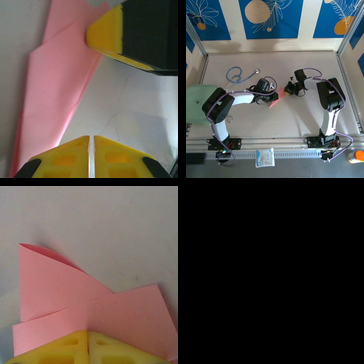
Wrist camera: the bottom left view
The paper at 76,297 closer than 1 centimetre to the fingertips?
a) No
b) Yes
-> a
